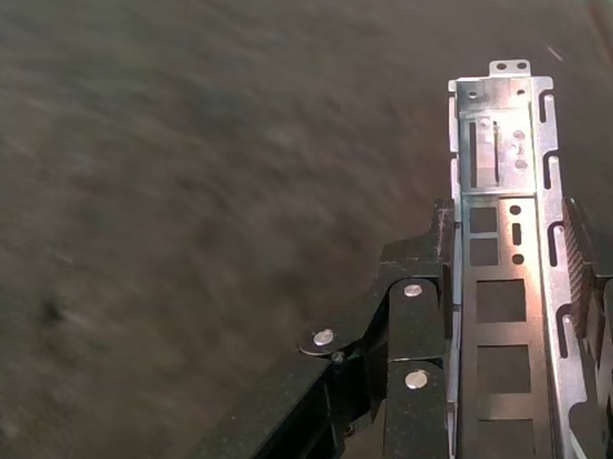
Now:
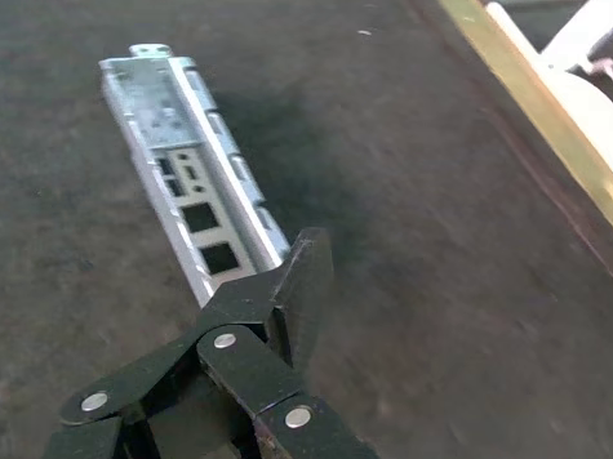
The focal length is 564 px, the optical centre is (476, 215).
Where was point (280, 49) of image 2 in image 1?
[474, 43]
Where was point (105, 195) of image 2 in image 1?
[265, 132]
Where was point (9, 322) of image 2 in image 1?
[125, 239]
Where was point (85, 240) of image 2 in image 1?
[231, 174]
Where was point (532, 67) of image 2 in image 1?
out of view
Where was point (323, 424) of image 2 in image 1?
on the gripper
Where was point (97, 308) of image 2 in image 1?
[218, 255]
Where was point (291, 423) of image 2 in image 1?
on the gripper
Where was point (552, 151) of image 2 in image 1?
out of view
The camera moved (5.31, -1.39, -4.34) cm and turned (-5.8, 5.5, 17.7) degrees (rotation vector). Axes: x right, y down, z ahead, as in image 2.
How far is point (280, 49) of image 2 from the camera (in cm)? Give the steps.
Same point in image 1: (474, 43)
Lens distortion: small
With the camera's turn undone = (474, 43) rotated by (5.8, -5.5, -17.7) degrees = (356, -5)
Shift in x = 356 - 280 = 76 px
Pixels from centre = 356 - 476 = -120 px
Depth = (focal length × move right - pixels from centre × move ahead) / shift = (564 × 5.31 - (-120) × (-4.34)) / 76 = (2994.84 - 520.8) / 76 = 2474.04 / 76 = 32.6 cm
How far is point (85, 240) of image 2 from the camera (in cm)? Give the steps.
Same point in image 1: (231, 174)
Lens distortion: small
With the camera's turn undone = (231, 174) rotated by (5.8, -5.5, -17.7) degrees = (153, 203)
Shift in x = 153 - 85 = 68 px
Pixels from centre = 153 - 476 = -323 px
Depth = (focal length × move right - pixels from centre × move ahead) / shift = (564 × 5.31 - (-323) × (-4.34)) / 68 = (2994.84 - 1401.82) / 68 = 1593.02 / 68 = 23.4 cm
